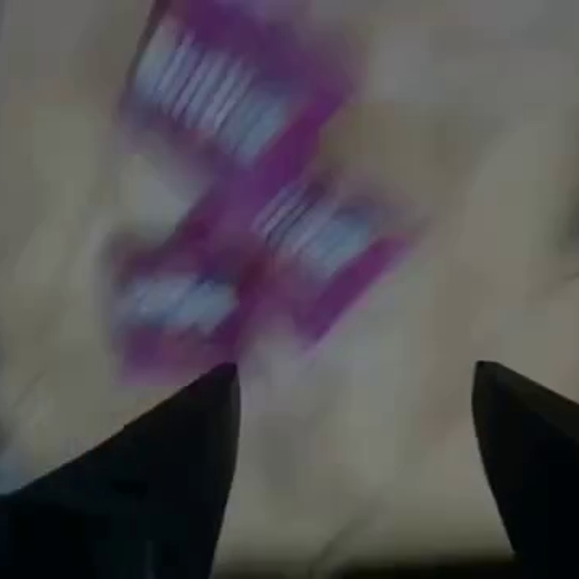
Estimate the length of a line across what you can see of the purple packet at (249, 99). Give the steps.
True span ≈ 7.9 cm
Edge pixels: (146, 29), (314, 143)
Span in pixels = √((314 − 146)² + (143 − 29)²) = 203 px
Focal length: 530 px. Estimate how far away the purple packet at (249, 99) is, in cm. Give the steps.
Depth = focal length × true span / span in pixels = 530 × 7.9 / 203 = 20.6 cm
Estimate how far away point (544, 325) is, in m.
0.24
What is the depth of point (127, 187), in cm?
23.2
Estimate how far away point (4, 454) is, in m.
0.30
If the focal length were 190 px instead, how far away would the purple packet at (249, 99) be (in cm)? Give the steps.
Depth = focal length × true span / span in pixels = 190 × 7.9 / 203 = 7.4 cm
